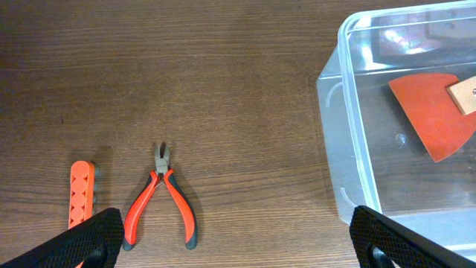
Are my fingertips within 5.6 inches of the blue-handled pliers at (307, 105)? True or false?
I can't find the blue-handled pliers in this picture.
